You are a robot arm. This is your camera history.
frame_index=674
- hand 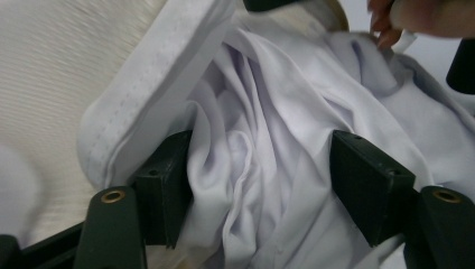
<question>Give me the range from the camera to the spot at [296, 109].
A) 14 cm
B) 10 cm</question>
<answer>B) 10 cm</answer>
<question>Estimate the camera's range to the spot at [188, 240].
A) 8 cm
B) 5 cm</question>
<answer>A) 8 cm</answer>
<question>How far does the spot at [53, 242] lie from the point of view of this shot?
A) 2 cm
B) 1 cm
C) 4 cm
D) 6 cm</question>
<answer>D) 6 cm</answer>
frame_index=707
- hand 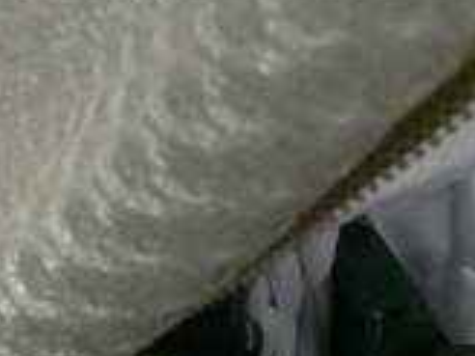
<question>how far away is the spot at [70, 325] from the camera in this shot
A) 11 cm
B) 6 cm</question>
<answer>B) 6 cm</answer>
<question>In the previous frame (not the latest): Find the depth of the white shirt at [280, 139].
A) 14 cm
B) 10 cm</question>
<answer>B) 10 cm</answer>
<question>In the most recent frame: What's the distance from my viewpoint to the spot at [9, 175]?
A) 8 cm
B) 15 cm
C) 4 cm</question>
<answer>A) 8 cm</answer>
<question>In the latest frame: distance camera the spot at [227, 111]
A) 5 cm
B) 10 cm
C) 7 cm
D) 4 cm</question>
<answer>A) 5 cm</answer>
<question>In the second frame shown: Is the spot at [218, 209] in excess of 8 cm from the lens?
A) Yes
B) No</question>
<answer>B) No</answer>
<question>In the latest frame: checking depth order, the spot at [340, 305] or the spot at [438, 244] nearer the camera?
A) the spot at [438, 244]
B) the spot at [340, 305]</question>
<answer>B) the spot at [340, 305]</answer>
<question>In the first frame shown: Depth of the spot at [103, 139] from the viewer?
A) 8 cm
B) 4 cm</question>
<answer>A) 8 cm</answer>
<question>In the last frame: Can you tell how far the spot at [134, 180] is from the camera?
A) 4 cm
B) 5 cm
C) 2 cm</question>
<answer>B) 5 cm</answer>
